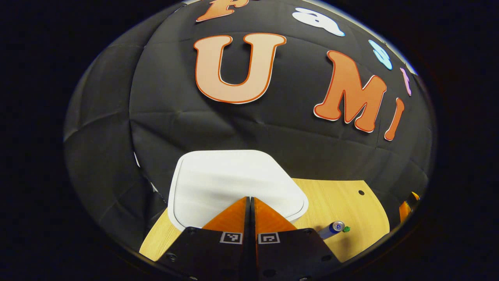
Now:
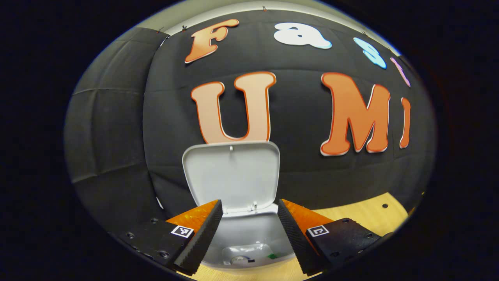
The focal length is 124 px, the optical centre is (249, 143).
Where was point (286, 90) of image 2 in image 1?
[293, 55]
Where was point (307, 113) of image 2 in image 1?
[308, 76]
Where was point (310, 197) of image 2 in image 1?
[294, 160]
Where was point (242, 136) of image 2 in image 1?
[239, 82]
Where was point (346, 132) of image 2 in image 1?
[339, 102]
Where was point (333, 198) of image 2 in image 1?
[315, 166]
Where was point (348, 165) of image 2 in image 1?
[335, 135]
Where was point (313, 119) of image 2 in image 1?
[312, 82]
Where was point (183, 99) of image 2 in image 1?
[184, 50]
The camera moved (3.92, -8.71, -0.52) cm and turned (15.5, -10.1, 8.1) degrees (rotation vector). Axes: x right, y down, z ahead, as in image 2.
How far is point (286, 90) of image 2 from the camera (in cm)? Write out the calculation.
Same point in image 1: (293, 55)
Lens distortion: too large to triangulate
Depth by eye ≈ 35.8 cm
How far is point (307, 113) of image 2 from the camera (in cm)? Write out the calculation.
Same point in image 1: (308, 76)
Lens distortion: too large to triangulate
Depth by eye ≈ 35.8 cm
